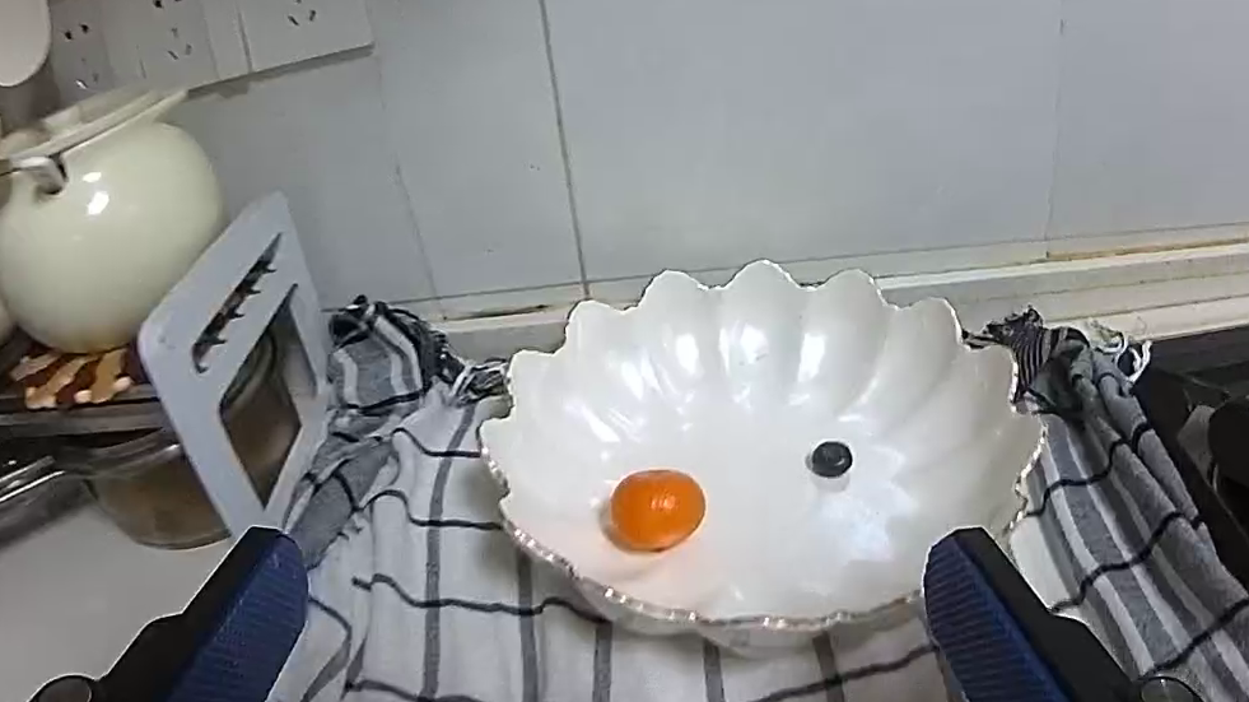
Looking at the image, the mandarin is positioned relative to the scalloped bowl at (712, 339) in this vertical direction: down.
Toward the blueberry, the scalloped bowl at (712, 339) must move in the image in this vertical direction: down.
